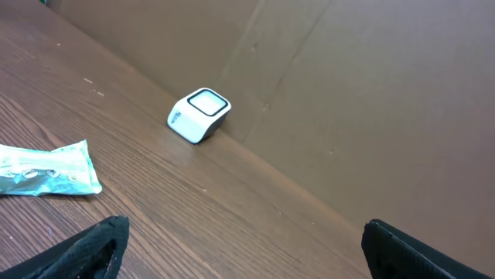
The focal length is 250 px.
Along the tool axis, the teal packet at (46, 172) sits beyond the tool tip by 15.2 cm.
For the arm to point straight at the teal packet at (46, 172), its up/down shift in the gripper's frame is 7.1 cm down.
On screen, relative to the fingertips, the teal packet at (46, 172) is higher.
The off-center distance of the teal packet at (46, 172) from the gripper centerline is 21.2 cm to the left.
